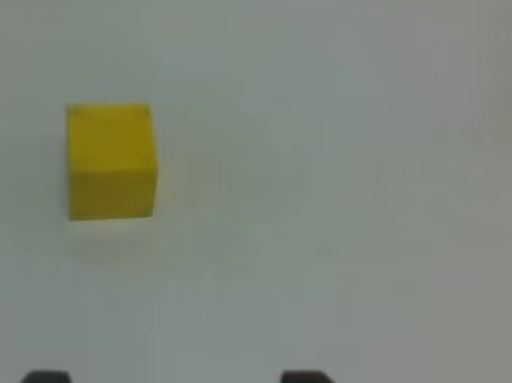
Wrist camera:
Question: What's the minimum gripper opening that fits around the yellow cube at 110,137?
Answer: 3.7 centimetres.

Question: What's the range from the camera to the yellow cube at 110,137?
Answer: 37.5 centimetres.

